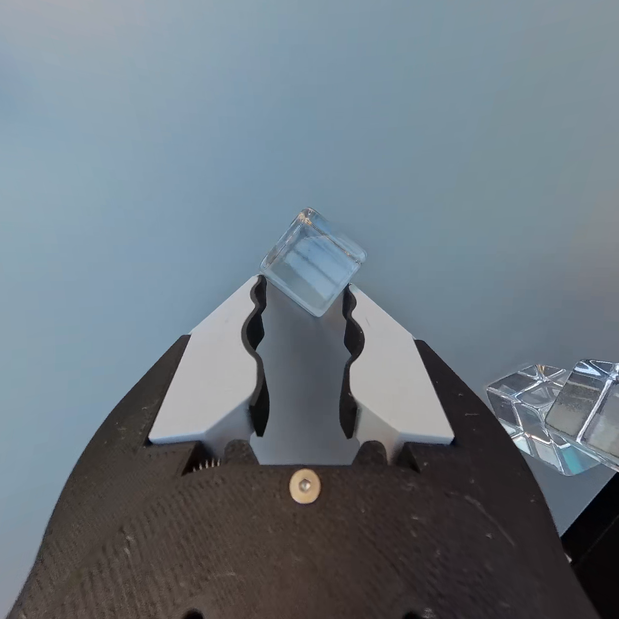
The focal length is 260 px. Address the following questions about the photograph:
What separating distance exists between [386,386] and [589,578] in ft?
0.76

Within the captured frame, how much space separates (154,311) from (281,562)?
0.14 meters

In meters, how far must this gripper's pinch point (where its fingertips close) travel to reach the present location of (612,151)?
0.21

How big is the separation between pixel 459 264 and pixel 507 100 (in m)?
0.11

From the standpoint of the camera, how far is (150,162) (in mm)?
151

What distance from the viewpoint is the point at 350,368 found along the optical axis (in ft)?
0.27

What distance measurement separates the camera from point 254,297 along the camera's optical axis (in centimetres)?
11.5

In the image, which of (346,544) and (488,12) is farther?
(488,12)

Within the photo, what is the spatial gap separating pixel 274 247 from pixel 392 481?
0.345 feet

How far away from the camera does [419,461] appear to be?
2.30 inches

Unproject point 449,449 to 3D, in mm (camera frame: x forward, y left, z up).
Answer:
(61, -33, -33)

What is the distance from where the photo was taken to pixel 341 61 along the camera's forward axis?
15.7 cm

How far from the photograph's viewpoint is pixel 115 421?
6.5cm

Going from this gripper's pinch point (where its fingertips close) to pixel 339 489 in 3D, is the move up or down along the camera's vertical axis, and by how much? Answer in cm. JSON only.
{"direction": "down", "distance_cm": 4.9}

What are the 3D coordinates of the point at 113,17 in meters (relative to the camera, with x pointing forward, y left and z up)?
(0.150, 0.113, 0.168)

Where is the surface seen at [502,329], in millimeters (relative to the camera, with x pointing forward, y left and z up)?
(162, -121, -12)

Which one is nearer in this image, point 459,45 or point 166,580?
point 166,580

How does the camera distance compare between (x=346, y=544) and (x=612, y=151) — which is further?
(x=612, y=151)

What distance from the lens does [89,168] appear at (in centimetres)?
14.9

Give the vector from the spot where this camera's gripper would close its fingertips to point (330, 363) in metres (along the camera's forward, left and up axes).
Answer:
(0.004, -0.013, -0.047)

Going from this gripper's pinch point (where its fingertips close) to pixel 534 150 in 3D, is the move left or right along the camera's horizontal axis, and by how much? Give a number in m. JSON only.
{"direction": "right", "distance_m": 0.141}

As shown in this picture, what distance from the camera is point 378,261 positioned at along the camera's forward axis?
15.8cm

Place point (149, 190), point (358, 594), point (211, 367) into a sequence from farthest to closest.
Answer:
1. point (149, 190)
2. point (211, 367)
3. point (358, 594)

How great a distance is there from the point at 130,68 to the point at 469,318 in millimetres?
249

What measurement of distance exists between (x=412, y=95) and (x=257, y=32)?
10.0cm

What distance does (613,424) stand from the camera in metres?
0.10

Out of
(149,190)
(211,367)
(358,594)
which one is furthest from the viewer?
(149,190)
